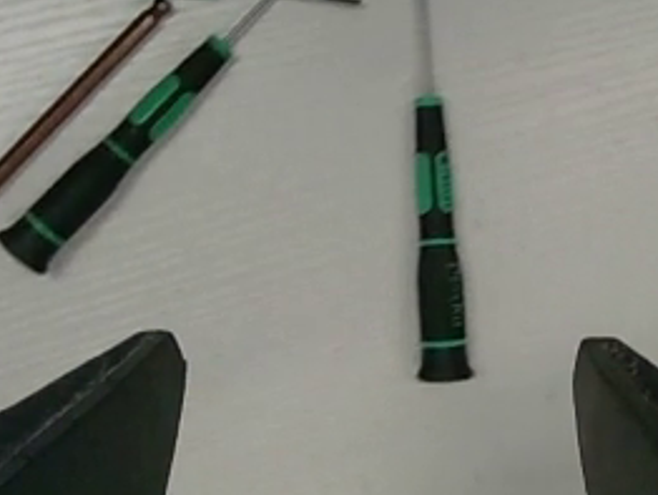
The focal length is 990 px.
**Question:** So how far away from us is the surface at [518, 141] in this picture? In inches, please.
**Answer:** It's 13.5 inches away.

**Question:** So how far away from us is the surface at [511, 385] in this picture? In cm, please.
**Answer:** It's roughly 34.7 centimeters from the lens.

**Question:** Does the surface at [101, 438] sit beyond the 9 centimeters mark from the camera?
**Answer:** yep

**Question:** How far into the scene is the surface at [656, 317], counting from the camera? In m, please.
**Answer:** I'd say 0.347 meters.

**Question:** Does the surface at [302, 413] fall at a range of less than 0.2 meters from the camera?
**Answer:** nope

